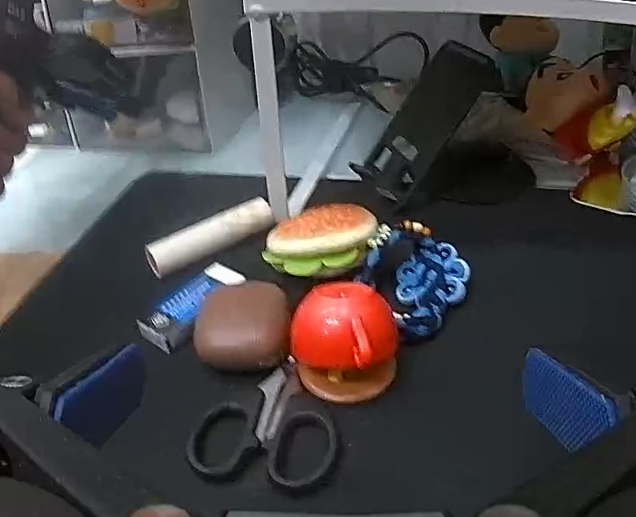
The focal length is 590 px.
Find a toy hamburger. Give the pixel, then the depth in inches.
column 320, row 237, 12 inches
Is the pale roll more than 9.1 inches from where the picture was taken? (yes/no)
Yes.
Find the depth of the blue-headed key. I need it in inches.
I don't see any blue-headed key in this image.
